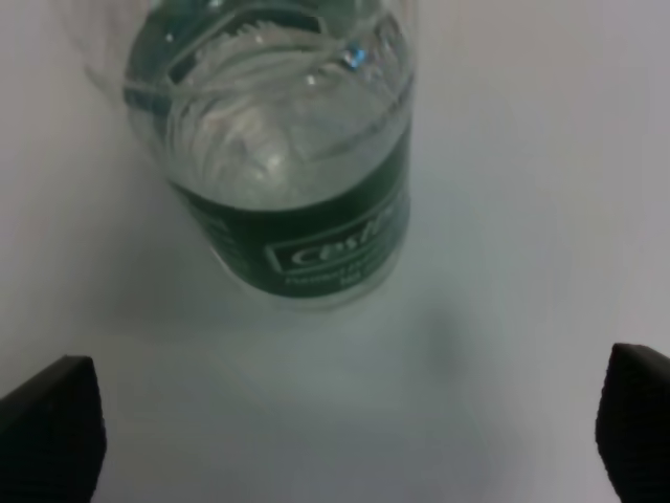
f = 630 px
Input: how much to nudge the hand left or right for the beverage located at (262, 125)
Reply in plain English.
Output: Estimate: 26 mm left.
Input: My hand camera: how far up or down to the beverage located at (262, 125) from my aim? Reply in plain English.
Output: Should be 36 mm up.
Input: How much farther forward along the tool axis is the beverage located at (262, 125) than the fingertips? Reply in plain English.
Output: About 101 mm.
